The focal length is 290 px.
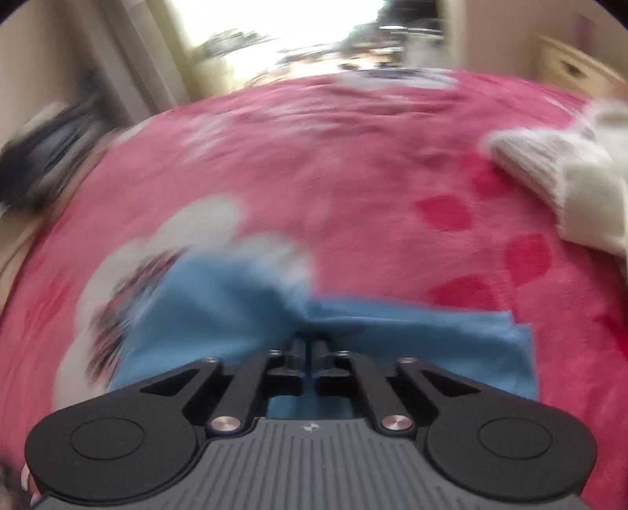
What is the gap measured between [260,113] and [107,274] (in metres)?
0.291

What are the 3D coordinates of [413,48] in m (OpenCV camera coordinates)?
(0.565, -1.209, 1.209)

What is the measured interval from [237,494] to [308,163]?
0.892 feet

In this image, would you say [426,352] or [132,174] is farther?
[132,174]

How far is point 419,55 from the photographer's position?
3.823 feet

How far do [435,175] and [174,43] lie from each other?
1786 mm

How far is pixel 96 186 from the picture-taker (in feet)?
1.283

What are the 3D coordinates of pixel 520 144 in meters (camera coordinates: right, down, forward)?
(0.190, -0.111, 0.199)

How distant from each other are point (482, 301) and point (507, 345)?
47 millimetres

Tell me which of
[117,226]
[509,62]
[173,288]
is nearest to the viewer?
[173,288]

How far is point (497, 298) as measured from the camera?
5.93 inches

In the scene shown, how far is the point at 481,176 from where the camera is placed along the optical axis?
0.219 metres

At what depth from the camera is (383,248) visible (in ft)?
0.634

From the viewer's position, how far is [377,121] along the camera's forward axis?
0.296 metres

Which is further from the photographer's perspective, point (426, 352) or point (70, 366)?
point (70, 366)

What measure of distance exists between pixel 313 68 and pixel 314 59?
226 millimetres

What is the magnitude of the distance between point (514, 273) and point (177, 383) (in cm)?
19.3

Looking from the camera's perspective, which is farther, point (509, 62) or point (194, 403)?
point (509, 62)

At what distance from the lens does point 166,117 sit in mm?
494

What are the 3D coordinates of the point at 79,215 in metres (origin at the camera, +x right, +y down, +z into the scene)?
(-0.366, -0.080, 0.347)

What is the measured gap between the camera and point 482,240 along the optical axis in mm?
180

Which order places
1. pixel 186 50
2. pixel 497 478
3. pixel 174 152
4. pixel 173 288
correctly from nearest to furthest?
1. pixel 497 478
2. pixel 173 288
3. pixel 174 152
4. pixel 186 50

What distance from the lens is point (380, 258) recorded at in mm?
189
